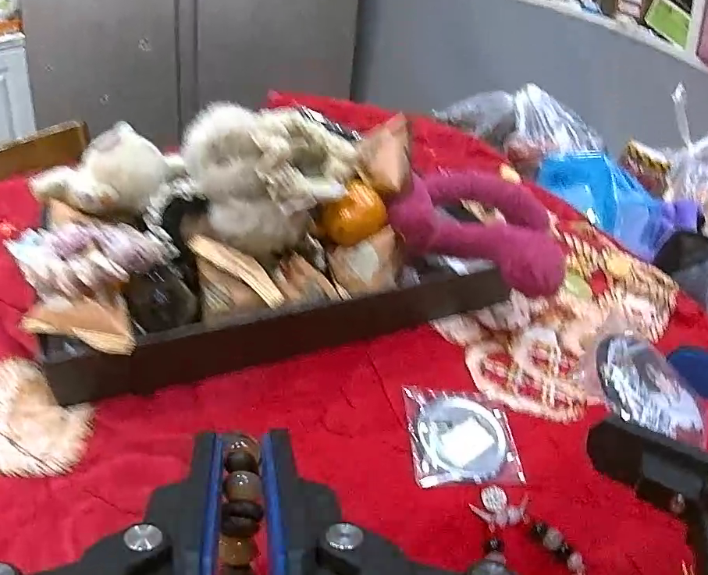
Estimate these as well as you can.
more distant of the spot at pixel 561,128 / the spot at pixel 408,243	spot at pixel 561,128
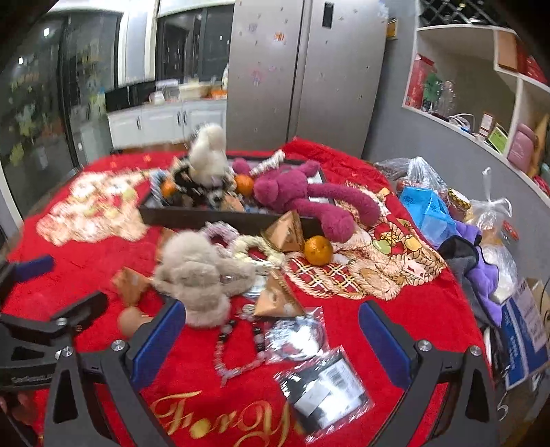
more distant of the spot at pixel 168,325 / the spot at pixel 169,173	spot at pixel 169,173
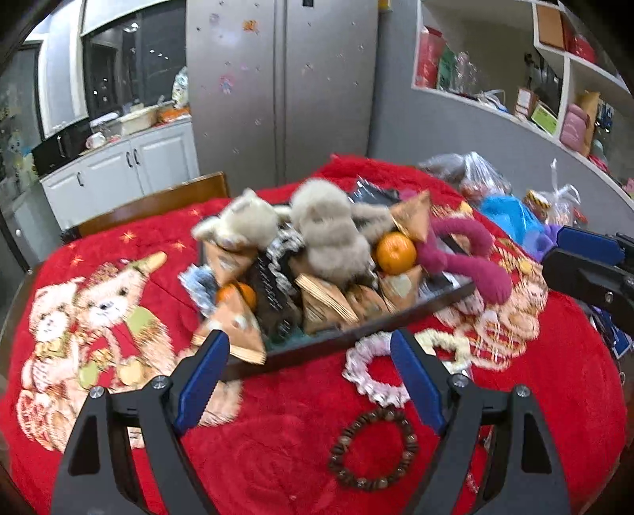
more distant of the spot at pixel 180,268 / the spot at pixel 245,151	spot at pixel 245,151
